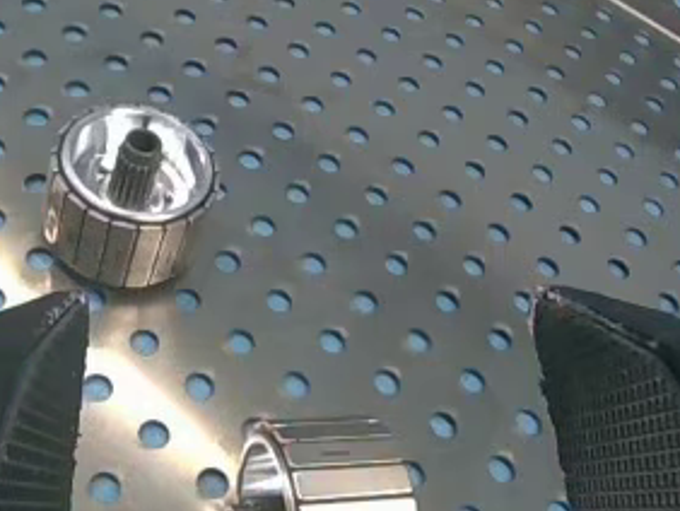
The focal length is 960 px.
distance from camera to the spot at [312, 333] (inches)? It's 9.4 inches away.
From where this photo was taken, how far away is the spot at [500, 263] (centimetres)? It's roughly 28.0 centimetres from the lens.
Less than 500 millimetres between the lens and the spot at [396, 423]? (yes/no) yes
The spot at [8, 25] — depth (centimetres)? Roughly 26.6 centimetres from the viewpoint.
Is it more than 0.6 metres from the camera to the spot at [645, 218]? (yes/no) no
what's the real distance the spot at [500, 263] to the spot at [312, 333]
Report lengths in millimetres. Somewhere around 68 millimetres.
